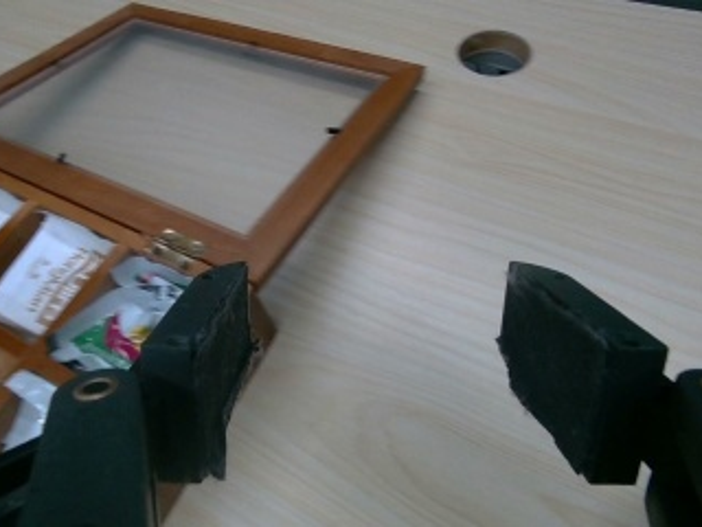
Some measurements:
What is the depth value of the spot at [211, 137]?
31.5 centimetres
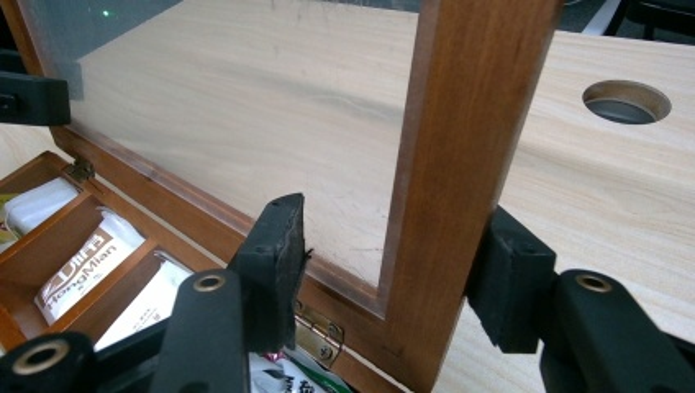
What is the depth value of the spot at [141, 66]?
15.1 centimetres
